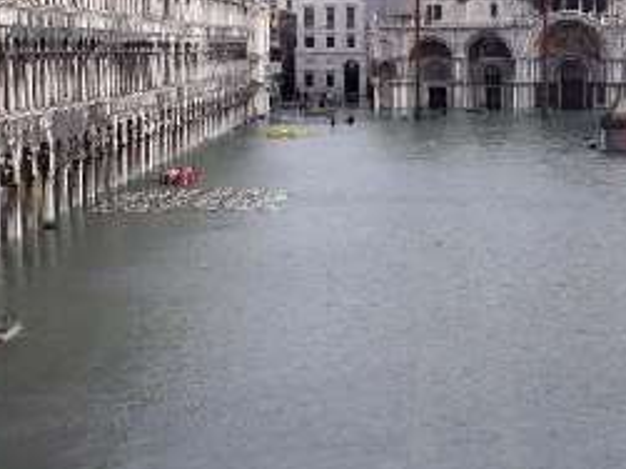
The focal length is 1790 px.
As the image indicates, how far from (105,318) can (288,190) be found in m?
27.3

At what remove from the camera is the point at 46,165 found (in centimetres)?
5070

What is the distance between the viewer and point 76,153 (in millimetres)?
54302

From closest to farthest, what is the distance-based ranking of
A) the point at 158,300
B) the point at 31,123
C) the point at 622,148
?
the point at 158,300 → the point at 31,123 → the point at 622,148

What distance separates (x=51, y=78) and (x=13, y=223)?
5880 mm

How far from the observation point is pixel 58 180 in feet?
173

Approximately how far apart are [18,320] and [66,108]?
735 inches

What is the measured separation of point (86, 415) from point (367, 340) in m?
7.10

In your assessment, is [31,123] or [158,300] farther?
[31,123]

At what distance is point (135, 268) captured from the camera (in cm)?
4092

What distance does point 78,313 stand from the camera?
34.8 m

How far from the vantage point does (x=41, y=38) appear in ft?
160

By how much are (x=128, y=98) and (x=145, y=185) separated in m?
3.24

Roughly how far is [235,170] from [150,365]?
40.8 meters

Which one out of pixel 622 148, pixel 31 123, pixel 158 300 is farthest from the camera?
pixel 622 148

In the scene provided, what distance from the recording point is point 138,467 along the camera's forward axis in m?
23.1

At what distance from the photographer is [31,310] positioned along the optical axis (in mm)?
35034

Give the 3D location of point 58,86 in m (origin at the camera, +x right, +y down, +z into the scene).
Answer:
(-7.10, -4.17, 51.10)

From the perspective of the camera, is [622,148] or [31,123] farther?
[622,148]

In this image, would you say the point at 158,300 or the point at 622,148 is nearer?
the point at 158,300

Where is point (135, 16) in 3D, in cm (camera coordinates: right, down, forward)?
(-644, -799, 6628)

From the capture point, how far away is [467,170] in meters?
69.5

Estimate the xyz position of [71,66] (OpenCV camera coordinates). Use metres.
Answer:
(-7.04, -4.93, 53.19)
